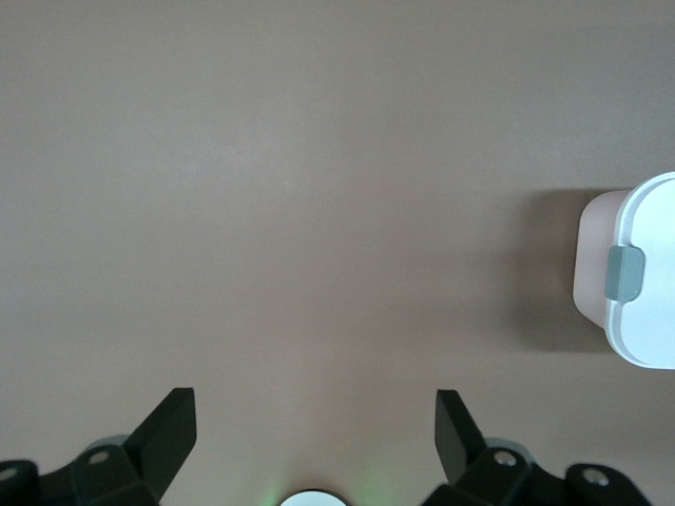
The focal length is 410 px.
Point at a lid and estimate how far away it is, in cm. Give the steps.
Location: (640, 266)
Opposite edges: (640, 186), (640, 365)
Size in pixels = 365 − 186 = 179 px
Physical size ≈ 21.7 cm
Depth = focal length × physical size / size in pixels = 410 × 21.7 / 179 = 49.7 cm
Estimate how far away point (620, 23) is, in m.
0.578
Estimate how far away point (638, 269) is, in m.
0.472
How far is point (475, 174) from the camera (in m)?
0.615
